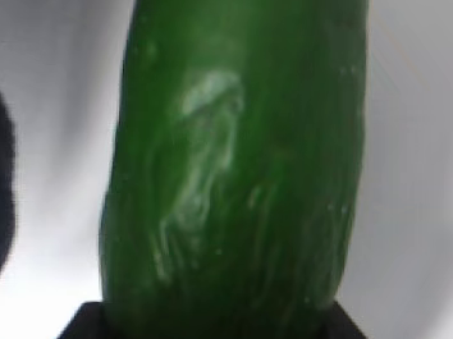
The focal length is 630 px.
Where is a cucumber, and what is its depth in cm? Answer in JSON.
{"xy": [228, 214], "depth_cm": 8.8}
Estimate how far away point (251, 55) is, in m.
0.084
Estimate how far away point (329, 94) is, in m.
0.088
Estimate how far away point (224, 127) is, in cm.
8.5
